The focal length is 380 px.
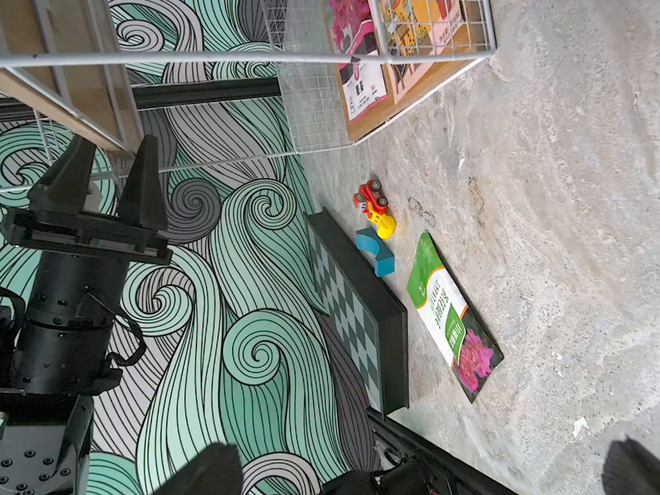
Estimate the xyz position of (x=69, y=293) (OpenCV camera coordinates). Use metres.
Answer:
(-0.197, 0.033, 0.355)

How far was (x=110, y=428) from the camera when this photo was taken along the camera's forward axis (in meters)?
0.79

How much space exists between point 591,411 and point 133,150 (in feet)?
1.34

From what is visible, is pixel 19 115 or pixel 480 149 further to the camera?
pixel 19 115

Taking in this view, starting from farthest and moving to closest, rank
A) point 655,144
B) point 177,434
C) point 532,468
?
point 177,434, point 532,468, point 655,144

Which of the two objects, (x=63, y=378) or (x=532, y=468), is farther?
(x=63, y=378)

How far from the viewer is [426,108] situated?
1.091 ft

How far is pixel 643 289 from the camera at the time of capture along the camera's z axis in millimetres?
171

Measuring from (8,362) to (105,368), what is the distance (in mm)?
62

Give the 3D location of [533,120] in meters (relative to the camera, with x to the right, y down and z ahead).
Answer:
(0.126, -0.074, 0.216)

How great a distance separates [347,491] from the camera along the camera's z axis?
52.2 cm

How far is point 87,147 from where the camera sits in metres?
0.36

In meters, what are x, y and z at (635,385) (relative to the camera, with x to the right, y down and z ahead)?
(0.175, 0.075, 0.189)

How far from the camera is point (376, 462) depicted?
843 mm

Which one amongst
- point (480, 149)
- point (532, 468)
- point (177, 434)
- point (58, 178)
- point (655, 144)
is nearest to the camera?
point (655, 144)

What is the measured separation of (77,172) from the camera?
353 mm

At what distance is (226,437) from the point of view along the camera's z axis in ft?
2.67

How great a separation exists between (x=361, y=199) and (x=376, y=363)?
21.8 centimetres

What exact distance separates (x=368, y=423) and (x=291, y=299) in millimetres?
305

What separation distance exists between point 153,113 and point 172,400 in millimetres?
542

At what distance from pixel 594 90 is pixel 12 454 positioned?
0.47 m

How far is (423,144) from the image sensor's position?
353mm

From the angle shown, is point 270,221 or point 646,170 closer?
point 646,170
